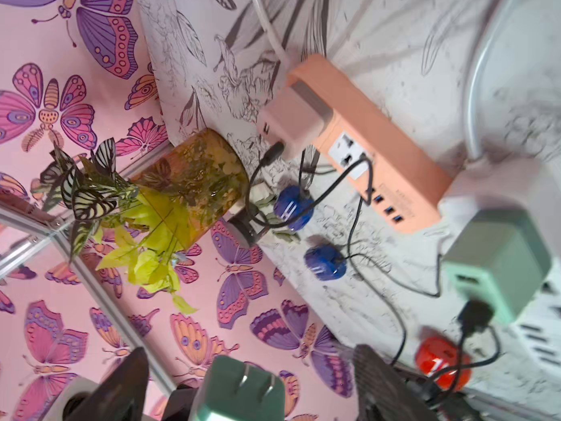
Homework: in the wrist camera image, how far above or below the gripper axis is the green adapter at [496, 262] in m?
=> 0.002 m up
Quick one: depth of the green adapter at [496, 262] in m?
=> 0.140 m
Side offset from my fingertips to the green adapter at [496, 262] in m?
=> 0.126 m to the right
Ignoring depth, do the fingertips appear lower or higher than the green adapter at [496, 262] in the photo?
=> lower
